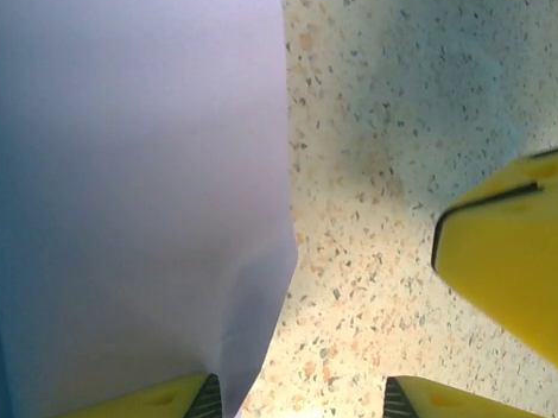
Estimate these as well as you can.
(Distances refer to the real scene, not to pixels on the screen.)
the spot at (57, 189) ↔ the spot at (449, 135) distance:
12.1 centimetres
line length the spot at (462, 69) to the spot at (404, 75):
3.3 centimetres
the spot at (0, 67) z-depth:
7.2 centimetres
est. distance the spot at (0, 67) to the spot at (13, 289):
3.4 centimetres
